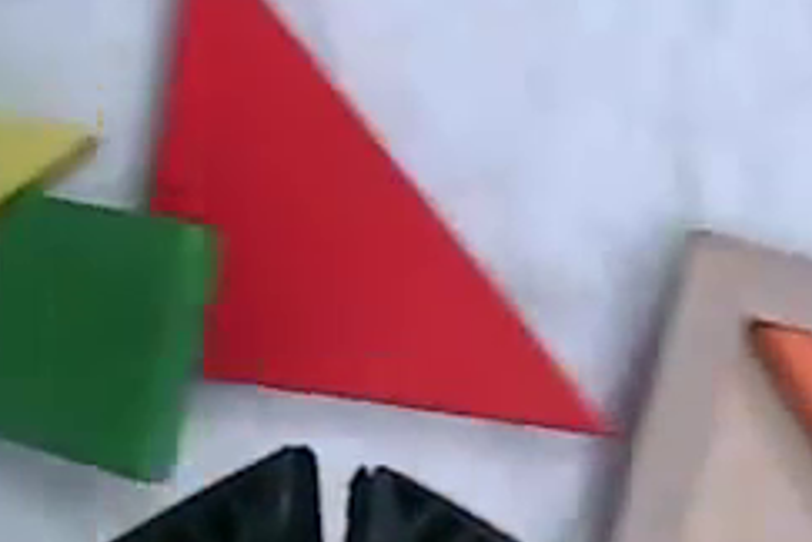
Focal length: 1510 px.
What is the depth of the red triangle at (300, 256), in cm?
22.5
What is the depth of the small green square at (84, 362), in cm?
22.0
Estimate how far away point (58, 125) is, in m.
0.235
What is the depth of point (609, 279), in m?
0.221
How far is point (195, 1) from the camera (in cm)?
23.4
